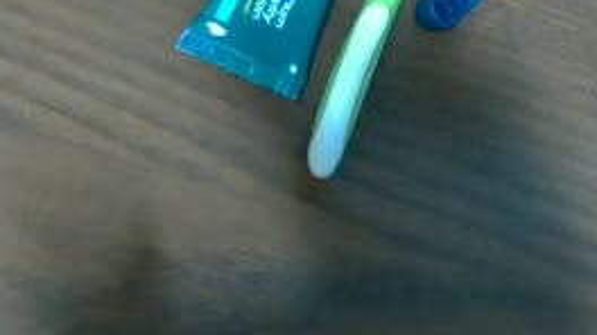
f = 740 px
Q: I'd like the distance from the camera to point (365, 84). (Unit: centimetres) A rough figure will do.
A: 20 cm
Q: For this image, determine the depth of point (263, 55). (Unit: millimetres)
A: 191 mm
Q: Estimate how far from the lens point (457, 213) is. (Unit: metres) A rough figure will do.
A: 0.19 m
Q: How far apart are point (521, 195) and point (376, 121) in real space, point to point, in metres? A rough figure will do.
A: 0.04 m
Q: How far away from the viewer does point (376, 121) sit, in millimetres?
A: 195 mm
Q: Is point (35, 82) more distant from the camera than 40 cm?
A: nope
